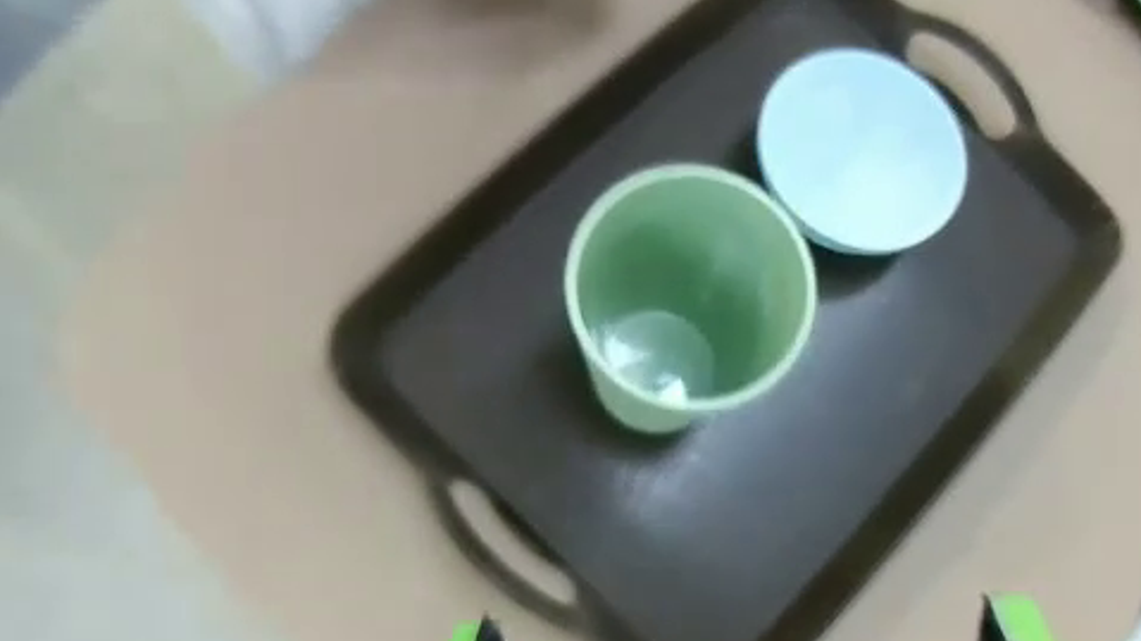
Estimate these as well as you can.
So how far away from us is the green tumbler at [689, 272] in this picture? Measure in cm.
39.5 cm or so.
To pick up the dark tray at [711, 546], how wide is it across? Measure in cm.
It's about 28.2 cm across.
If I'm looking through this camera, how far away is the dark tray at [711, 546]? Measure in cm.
It's 43.5 cm away.
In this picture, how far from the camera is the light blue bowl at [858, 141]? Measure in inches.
The camera is 17.1 in from the light blue bowl at [858, 141].
